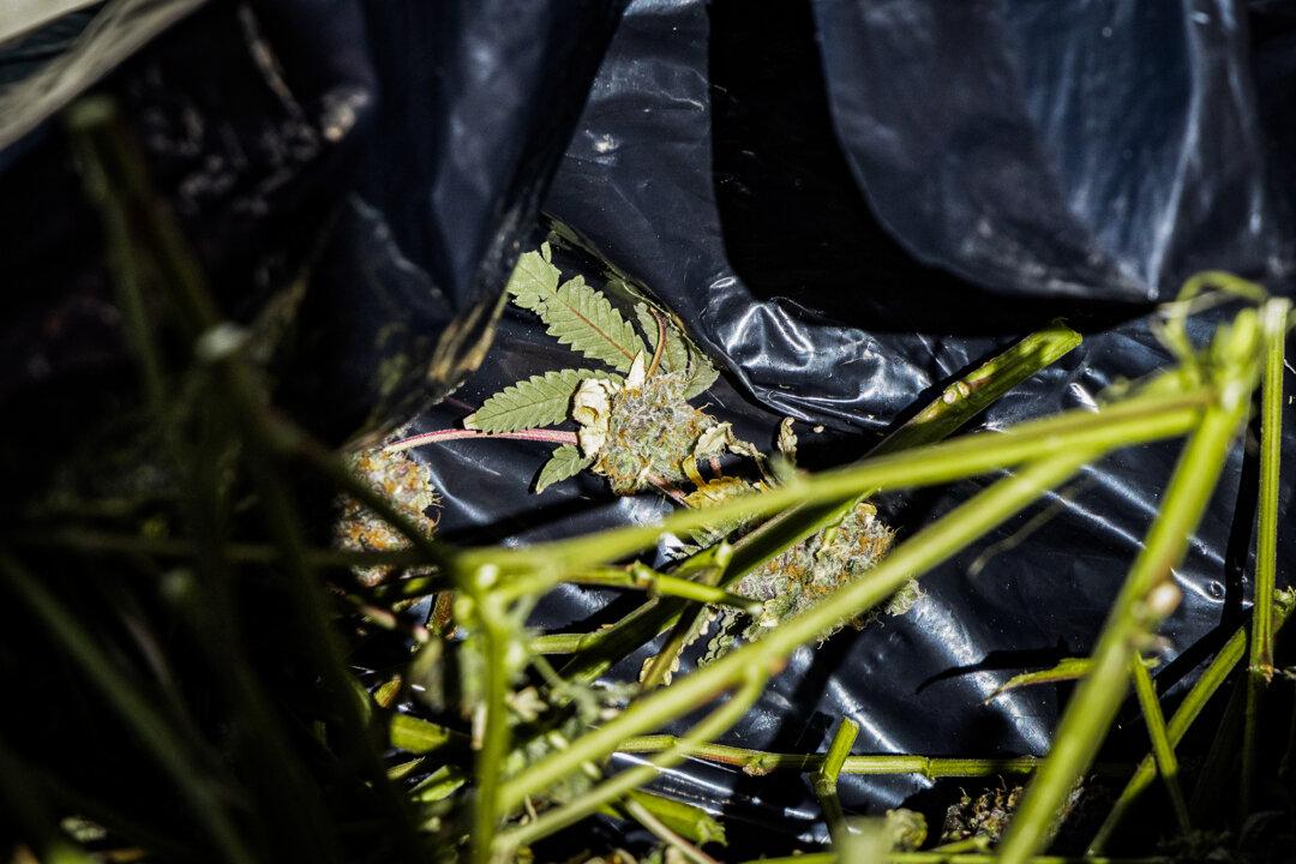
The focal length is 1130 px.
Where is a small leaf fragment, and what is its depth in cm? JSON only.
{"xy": [529, 402], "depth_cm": 22.7}
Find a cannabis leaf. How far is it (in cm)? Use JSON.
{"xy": [574, 311], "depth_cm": 22.6}
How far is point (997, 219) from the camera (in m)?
0.146
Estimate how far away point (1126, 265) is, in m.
0.143
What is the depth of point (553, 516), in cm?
24.0
